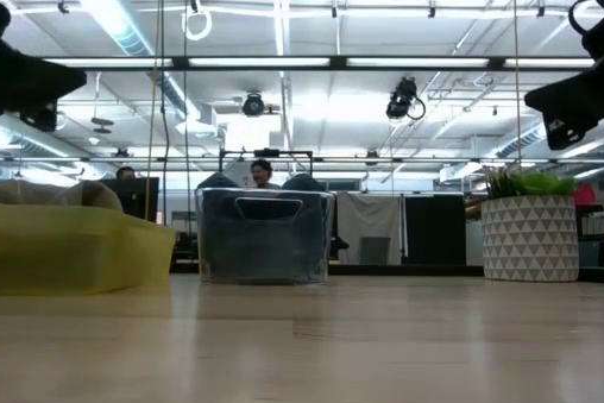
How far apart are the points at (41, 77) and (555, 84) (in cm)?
47.6
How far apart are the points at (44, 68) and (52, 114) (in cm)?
11.2
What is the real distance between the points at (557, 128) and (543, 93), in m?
0.11
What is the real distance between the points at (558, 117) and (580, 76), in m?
0.04
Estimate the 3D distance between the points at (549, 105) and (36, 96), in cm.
48.8
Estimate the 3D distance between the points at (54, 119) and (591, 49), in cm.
59.5
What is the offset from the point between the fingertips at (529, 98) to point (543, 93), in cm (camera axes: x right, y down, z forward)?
0.9, -0.2, -0.7
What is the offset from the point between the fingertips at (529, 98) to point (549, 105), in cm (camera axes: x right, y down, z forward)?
1.6, 0.8, -0.6
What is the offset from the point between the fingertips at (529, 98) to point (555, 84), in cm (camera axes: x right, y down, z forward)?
1.9, -1.0, -0.9
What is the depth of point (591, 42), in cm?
40.5
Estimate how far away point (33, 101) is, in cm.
36.7
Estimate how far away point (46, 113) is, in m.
0.45
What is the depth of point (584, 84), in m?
0.36
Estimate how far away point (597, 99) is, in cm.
35.5
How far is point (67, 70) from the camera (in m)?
0.36
